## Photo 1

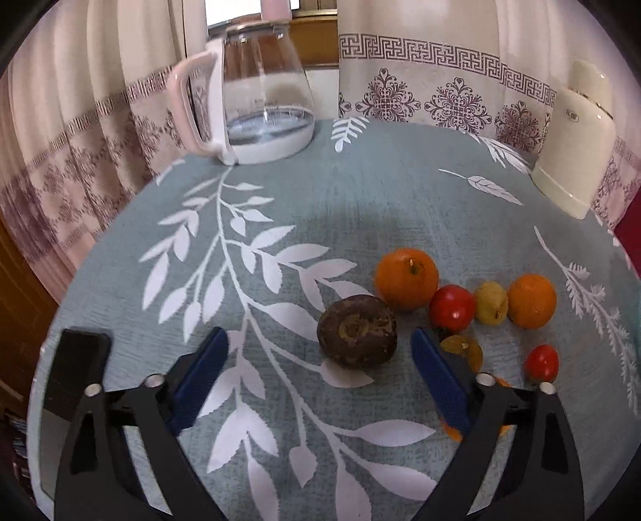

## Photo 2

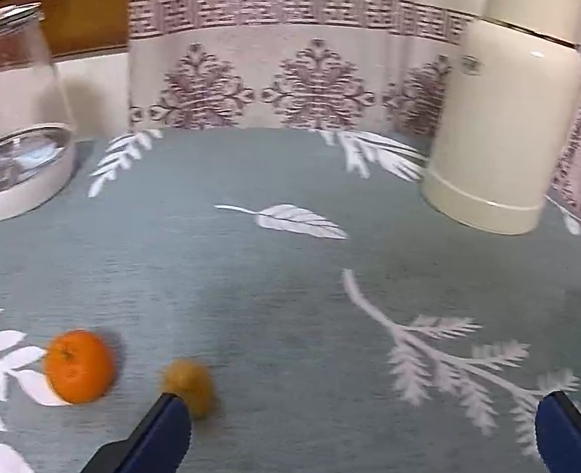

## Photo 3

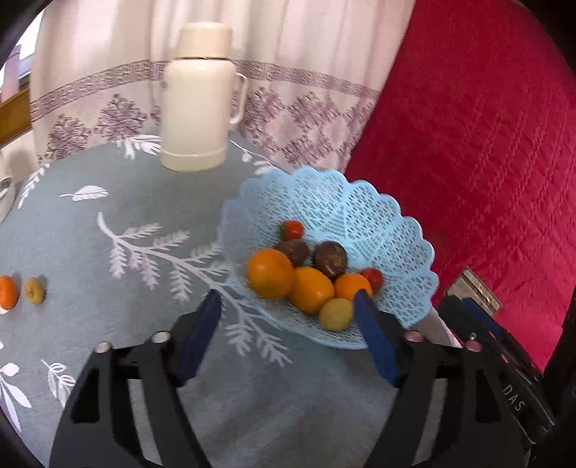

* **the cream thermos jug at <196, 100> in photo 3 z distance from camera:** 10.2 inches.
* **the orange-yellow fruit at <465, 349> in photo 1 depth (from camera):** 4.1 inches.
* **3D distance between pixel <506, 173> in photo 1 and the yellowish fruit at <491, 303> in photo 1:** 10.7 inches.
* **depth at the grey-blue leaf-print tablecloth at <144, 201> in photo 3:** 9.7 inches.
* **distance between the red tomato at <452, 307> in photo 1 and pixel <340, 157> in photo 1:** 8.9 inches.
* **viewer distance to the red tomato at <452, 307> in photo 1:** 4.8 inches.
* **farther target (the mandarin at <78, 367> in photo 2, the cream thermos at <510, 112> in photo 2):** The cream thermos.
